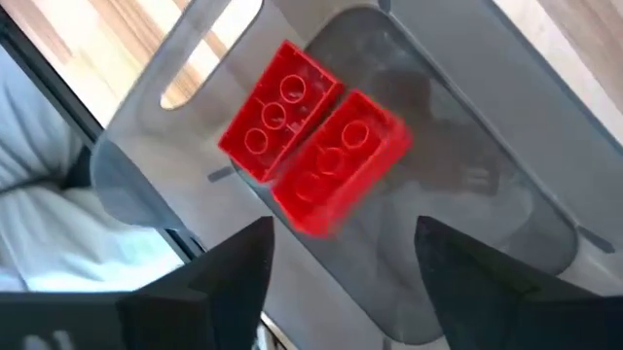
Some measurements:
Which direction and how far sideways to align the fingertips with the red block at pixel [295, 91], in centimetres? left by 1.9 centimetres
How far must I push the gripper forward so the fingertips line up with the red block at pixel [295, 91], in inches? 1.7 inches
